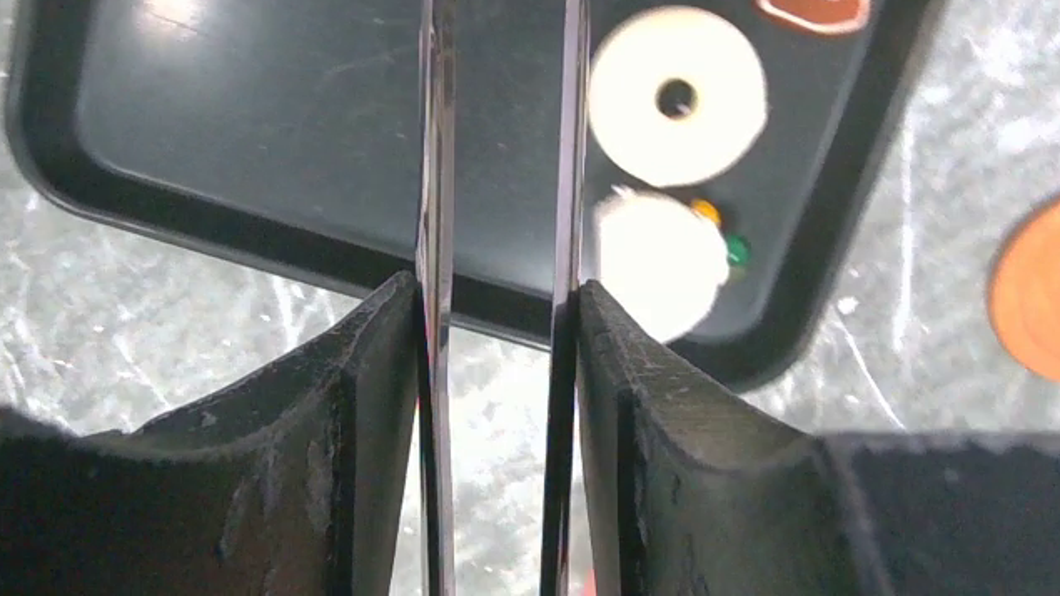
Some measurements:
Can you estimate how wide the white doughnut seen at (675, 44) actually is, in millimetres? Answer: 68 mm
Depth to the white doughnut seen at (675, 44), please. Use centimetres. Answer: 27.3 cm
